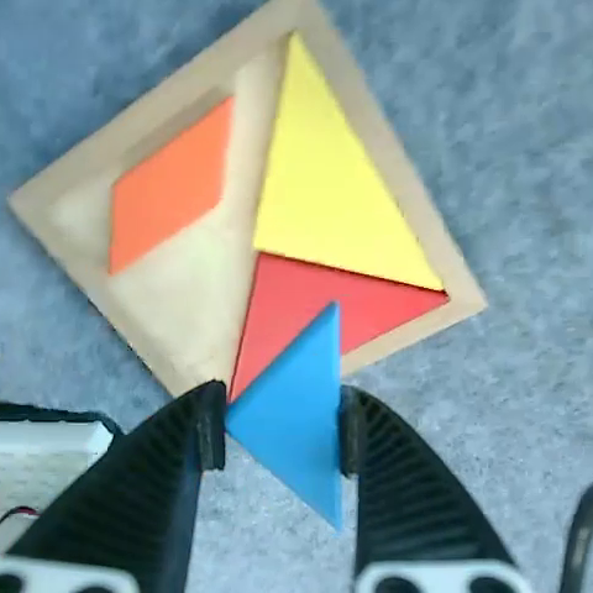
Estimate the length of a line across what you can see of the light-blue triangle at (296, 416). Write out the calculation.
True span ≈ 2.4 cm
Edge pixels: (226, 417), (340, 416)
Span in the image = √((340 - 226)² + (417 - 416)²) = 114 px
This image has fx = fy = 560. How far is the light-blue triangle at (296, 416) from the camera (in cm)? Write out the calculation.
Depth = focal length × true span / span in the image = 560 × 2.4 / 114 = 11.8 cm
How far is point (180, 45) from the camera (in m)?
0.183
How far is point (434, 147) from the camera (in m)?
0.195
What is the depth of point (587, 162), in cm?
19.8
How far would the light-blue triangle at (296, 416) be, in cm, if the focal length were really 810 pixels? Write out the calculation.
Depth = focal length × true span / span in the image = 810 × 2.4 / 114 = 17.1 cm
